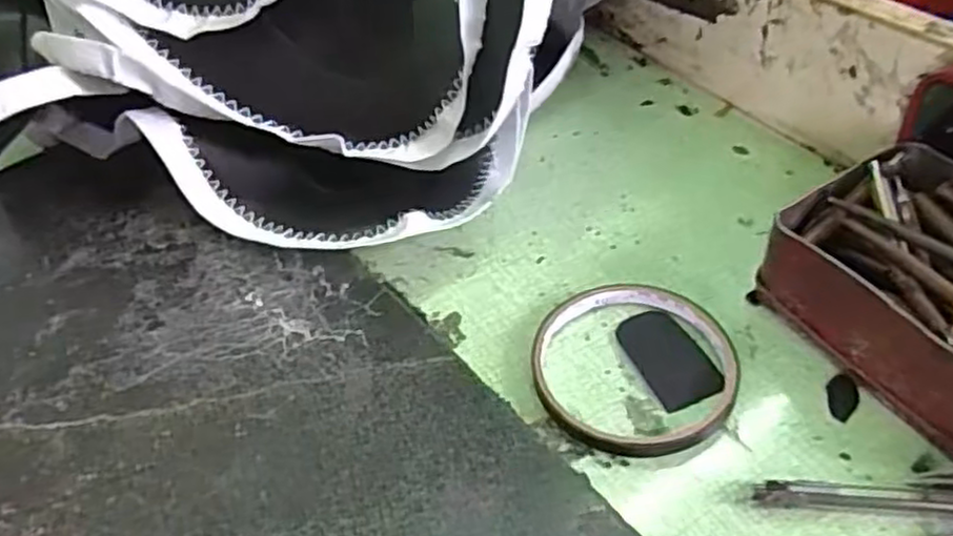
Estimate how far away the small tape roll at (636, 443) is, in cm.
31.4
